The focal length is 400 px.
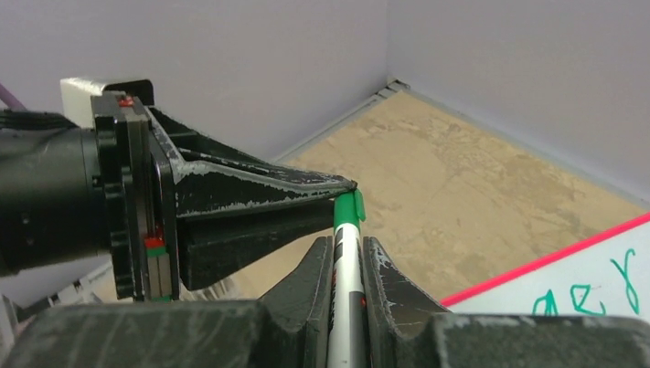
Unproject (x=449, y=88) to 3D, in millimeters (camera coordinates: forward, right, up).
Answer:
(717, 230, 178)

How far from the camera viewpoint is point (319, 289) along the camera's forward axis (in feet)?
0.305

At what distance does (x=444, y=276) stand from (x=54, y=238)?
0.428m

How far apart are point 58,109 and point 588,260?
1.848 feet

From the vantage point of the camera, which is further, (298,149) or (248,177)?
(298,149)

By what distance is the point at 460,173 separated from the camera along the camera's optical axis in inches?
23.78

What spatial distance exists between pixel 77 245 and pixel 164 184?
0.159 feet

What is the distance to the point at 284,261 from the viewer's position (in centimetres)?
54.0

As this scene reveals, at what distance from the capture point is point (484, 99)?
2.187ft

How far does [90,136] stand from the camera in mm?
166

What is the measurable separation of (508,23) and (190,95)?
0.472m

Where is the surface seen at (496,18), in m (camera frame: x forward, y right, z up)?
(0.565, 0.255, 0.245)

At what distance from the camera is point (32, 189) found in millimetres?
149

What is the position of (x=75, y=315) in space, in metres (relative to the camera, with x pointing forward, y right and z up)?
(0.037, -0.022, -0.012)

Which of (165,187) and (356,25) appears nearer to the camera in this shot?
(165,187)

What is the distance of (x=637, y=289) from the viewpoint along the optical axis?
10.94 inches

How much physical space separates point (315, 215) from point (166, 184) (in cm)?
6.6

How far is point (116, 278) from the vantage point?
163mm

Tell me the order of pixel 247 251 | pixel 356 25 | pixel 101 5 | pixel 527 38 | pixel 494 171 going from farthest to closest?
pixel 356 25, pixel 494 171, pixel 527 38, pixel 101 5, pixel 247 251

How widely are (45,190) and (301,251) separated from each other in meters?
0.412

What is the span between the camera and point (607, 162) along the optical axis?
549mm

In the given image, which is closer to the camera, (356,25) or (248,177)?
(248,177)

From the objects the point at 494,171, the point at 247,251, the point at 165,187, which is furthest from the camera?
the point at 494,171
